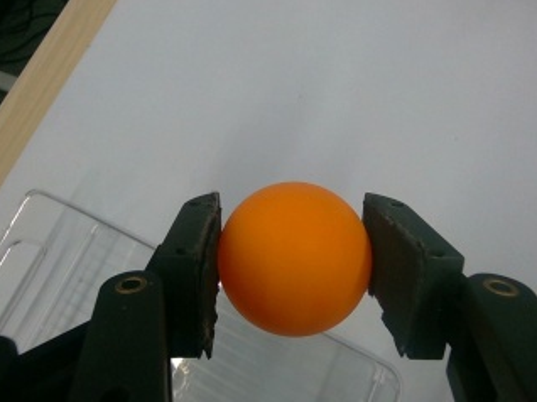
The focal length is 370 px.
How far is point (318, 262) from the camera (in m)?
0.07
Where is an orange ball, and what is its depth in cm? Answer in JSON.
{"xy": [292, 245], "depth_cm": 7.2}
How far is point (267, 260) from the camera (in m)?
0.07
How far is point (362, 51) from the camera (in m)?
0.31
